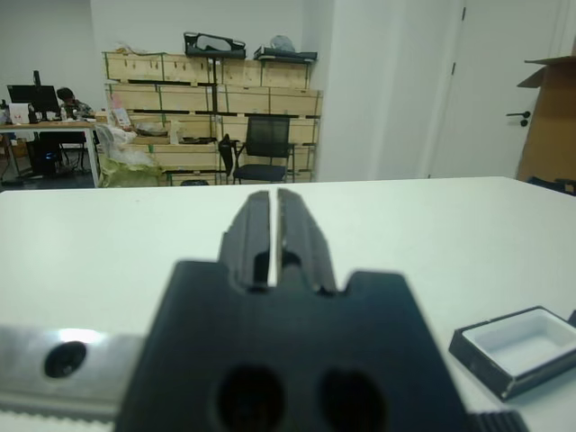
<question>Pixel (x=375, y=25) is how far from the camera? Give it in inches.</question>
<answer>99.8 in</answer>
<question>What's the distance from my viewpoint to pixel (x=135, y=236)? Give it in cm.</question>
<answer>38.4 cm</answer>
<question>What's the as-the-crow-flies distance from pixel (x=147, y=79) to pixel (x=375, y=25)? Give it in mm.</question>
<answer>2341 mm</answer>
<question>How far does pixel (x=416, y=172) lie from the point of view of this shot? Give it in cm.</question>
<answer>309.3 cm</answer>
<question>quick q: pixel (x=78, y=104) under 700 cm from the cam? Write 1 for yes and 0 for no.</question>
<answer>1</answer>
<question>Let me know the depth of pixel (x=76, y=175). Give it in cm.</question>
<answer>336.7 cm</answer>
